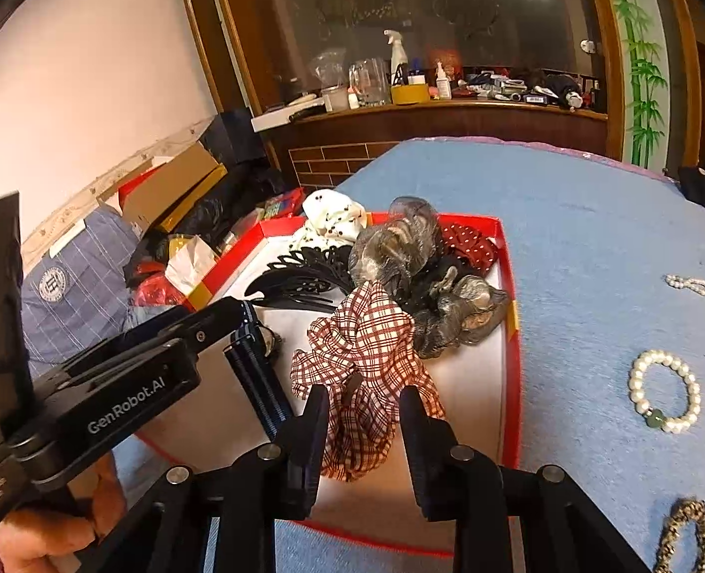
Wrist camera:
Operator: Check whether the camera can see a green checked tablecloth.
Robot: No.
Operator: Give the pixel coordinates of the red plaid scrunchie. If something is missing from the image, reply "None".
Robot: x=363, y=339
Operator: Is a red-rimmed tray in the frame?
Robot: Yes.
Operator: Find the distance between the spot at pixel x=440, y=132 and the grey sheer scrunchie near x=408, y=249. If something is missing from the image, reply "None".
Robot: 73.0 cm.
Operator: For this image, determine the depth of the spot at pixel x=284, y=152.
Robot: 114.7 cm.
